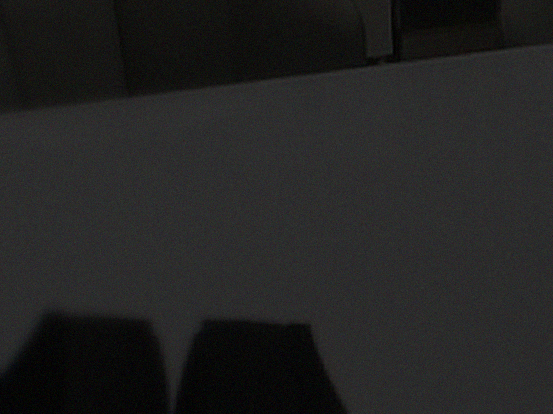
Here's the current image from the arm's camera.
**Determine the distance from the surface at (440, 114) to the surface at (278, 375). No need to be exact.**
They're about 28 in apart.

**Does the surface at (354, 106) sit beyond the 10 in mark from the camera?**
Yes.

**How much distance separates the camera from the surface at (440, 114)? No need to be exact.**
32 in, roughly.

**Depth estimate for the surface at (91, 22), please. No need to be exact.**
It's 45 in away.

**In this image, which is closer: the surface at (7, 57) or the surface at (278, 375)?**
The surface at (278, 375) is closer to the camera.

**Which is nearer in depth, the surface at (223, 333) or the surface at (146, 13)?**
That's the surface at (223, 333).

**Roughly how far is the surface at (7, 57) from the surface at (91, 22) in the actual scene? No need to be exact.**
4 in or so.

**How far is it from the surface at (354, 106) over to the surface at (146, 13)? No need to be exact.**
That's roughly 15 in.

